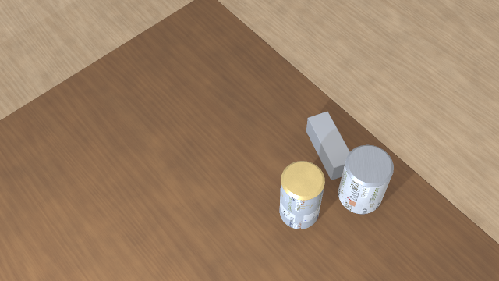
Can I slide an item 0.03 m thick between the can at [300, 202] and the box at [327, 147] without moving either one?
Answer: Yes
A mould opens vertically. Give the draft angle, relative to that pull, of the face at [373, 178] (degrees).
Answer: Approximately 90 deg
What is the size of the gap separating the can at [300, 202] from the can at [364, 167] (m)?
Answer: Approximately 0.04 m
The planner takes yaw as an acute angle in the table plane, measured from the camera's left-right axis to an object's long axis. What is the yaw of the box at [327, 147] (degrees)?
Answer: Approximately 69 deg
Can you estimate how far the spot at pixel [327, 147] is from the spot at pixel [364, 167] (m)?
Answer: Approximately 0.11 m
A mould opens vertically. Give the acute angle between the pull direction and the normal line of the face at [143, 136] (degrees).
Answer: Approximately 0 deg
